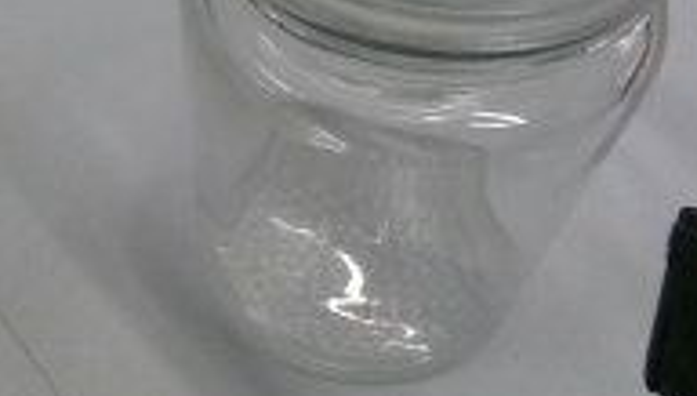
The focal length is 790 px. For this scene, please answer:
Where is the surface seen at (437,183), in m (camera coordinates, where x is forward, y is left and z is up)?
(0.208, -0.021, 0.004)

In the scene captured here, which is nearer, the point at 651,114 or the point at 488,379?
the point at 488,379

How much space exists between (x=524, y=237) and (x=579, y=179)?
0.94 inches

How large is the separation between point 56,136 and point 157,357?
71 mm

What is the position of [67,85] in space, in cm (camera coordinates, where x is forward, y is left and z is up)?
(21.4, 8.0, 3.2)

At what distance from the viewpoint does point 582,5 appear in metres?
0.24

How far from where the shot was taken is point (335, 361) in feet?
0.58

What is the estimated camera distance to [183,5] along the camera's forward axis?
0.761 feet

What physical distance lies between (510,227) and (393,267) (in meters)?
0.03

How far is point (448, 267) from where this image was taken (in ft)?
0.64

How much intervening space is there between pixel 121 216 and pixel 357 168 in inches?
2.43

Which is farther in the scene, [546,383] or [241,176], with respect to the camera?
[241,176]

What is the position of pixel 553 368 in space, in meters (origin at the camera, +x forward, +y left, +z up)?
(0.183, -0.043, -0.037)

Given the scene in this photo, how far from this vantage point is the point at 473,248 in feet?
0.65

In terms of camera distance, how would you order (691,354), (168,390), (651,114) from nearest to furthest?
(691,354)
(168,390)
(651,114)

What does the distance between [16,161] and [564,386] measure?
0.14 meters

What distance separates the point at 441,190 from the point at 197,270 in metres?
0.07

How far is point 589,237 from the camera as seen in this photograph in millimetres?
204

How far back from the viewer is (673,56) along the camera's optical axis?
0.24 meters

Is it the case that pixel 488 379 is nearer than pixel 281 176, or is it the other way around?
pixel 488 379

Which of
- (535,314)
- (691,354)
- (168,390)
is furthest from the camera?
(535,314)

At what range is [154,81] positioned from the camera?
0.715 feet

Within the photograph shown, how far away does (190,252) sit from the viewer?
0.19 metres
